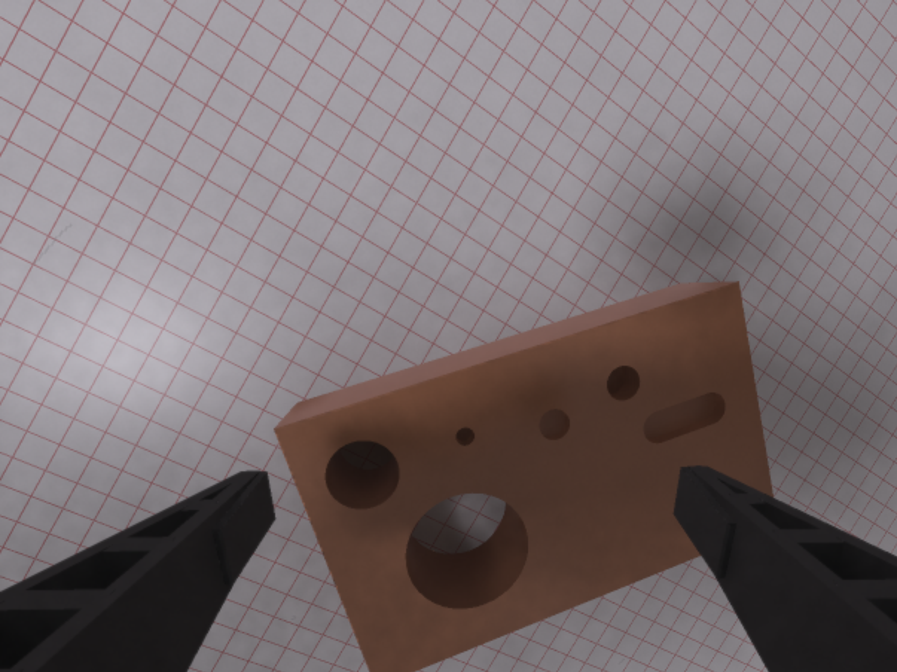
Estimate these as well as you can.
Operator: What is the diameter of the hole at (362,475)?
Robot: 2 centimeters
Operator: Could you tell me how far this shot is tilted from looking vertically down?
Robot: 9 degrees
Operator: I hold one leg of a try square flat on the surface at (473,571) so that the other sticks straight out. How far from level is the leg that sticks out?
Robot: 0 degrees
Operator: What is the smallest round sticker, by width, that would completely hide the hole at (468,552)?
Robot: 4 centimeters
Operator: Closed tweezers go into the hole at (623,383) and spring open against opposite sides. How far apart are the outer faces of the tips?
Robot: 1 centimeter
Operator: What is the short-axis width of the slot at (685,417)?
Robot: 1 centimeter
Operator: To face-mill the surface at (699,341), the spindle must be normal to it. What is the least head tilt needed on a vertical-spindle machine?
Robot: 0 degrees
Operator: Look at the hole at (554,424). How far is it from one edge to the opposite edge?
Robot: 1 centimeter
